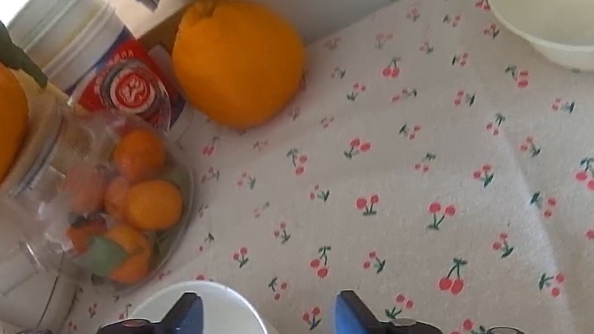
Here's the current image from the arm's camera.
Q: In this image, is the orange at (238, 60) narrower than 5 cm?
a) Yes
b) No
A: b
